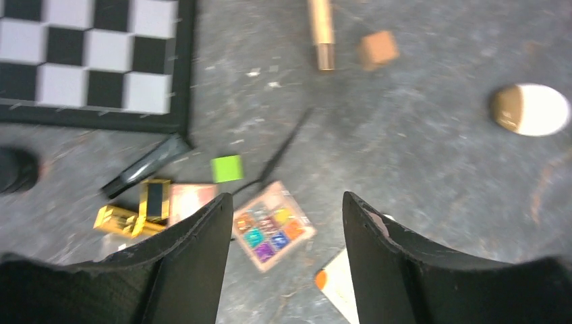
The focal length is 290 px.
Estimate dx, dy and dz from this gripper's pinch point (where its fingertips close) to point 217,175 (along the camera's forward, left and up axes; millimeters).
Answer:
(138, 70, 7)

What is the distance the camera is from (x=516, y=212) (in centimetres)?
36.1

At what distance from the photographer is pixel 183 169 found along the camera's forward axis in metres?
0.305

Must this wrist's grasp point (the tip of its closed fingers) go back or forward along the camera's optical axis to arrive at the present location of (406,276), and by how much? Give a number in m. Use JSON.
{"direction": "back", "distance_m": 0.081}

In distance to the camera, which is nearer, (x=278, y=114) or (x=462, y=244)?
(x=278, y=114)

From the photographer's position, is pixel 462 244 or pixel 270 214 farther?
pixel 462 244

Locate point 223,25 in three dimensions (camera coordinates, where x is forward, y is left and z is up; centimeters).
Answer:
(31.4, 7.3, 14.9)

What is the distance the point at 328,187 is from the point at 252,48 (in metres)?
0.174

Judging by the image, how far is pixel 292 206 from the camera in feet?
1.035

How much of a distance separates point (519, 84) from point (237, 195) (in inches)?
14.75

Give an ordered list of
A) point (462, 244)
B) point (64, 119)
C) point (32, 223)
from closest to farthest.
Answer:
point (64, 119) < point (32, 223) < point (462, 244)

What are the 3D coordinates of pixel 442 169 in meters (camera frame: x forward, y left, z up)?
(0.348, -0.182, -0.007)

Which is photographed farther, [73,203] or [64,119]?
[73,203]

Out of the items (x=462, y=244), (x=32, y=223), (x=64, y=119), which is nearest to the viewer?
(x=64, y=119)

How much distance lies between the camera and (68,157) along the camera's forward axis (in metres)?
0.290

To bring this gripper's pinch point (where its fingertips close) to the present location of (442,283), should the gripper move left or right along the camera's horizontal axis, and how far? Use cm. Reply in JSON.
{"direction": "right", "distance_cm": 3.0}

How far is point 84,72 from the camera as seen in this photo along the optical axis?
258 millimetres

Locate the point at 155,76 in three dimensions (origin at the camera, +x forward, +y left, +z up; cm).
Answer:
(26.7, 12.4, 7.9)

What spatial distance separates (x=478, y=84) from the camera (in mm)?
357

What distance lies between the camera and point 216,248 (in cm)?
11.3

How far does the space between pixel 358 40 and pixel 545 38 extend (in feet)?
0.830

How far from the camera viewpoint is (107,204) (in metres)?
0.294

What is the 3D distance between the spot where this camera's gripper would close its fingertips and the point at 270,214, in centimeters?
16.7

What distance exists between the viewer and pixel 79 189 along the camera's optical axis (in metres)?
0.291

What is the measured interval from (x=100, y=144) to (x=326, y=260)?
0.879 ft

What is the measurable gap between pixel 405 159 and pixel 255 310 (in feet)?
0.785

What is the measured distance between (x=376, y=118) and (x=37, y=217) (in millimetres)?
369
